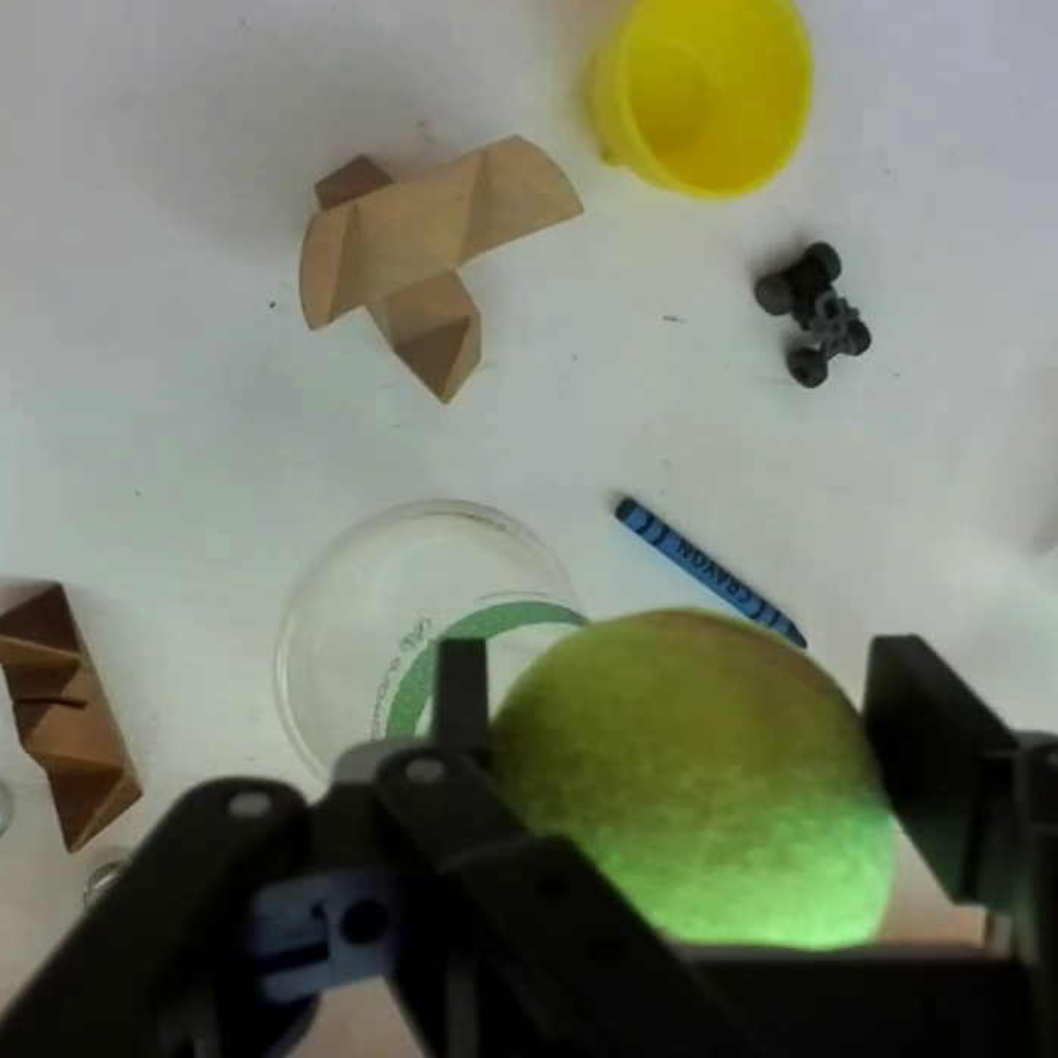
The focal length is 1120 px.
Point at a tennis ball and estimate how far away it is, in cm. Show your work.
Position in the image: (679, 734)
Opposite edges: (551, 649), (882, 911)
Size in pixels = sqrt((882 - 551)^2 + (911 - 649)^2) = 422 px
Actual size: about 5.5 cm
Distance from the camera = focal length * actual size / size in pixels = 1120 * 5.5 / 422 = 14.6 cm
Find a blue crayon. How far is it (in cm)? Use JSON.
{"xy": [632, 513], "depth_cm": 33.6}
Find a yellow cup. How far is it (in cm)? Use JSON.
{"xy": [699, 95], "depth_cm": 31.5}
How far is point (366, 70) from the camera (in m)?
0.29
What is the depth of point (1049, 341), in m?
0.39
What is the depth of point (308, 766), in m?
0.32
